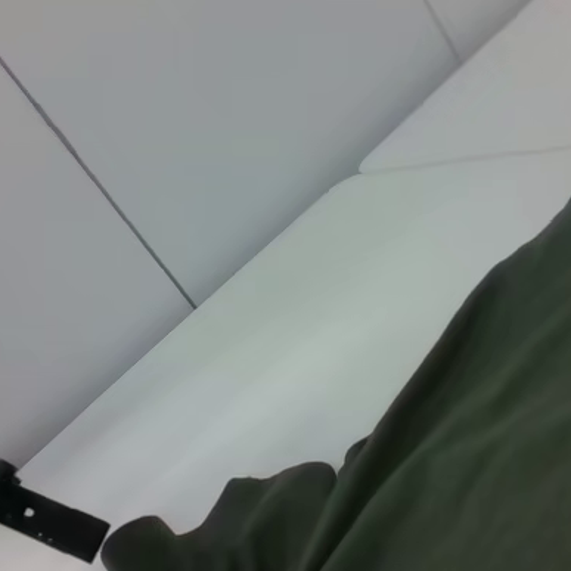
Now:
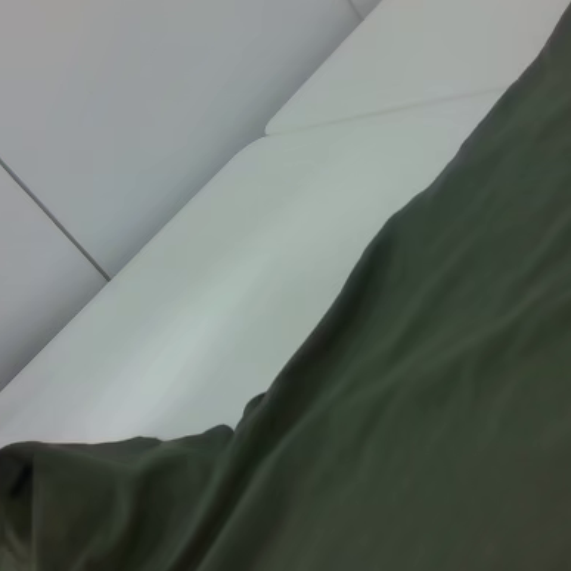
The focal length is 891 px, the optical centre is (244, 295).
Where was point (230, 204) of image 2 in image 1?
[322, 240]
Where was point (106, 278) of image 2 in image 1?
[192, 305]
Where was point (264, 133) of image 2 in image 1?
[358, 171]
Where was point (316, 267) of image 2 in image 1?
[413, 311]
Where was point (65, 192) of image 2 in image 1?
[159, 219]
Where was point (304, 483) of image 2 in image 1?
[403, 532]
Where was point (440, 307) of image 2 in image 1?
[548, 363]
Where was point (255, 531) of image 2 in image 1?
out of view
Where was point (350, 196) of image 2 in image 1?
[449, 241]
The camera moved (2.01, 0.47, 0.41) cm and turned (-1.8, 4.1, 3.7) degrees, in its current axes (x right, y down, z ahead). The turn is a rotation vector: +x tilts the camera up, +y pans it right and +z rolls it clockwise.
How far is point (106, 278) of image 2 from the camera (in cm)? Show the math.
Match in image 1: (192, 305)
Lens distortion: small
With the camera's turn undone = (192, 305) rotated by (1.8, -4.1, -3.7) degrees = (128, 282)
Shift in x = 128 − 106 = 22 px
Pixels from centre = 128 − 244 = -116 px
Depth = (focal length × move right − pixels from centre × move ahead) ÷ shift = (891 × 2.01 − (-116) × 0.41) ÷ 22 = (1790.91 − (-47.56)) ÷ 22 = 1838.47 ÷ 22 = 83.6 cm
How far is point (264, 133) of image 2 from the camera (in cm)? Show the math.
Match in image 1: (358, 171)
Lens distortion: small
With the camera's turn undone = (358, 171) rotated by (1.8, -4.1, -3.7) degrees = (285, 138)
Shift in x = 285 − 264 = 21 px
Pixels from centre = 285 − 244 = 41 px
Depth = (focal length × move right − pixels from centre × move ahead) ÷ shift = (891 × 2.01 − 41 × 0.41) ÷ 21 = (1790.91 − 16.81) ÷ 21 = 1774.1 ÷ 21 = 84.5 cm
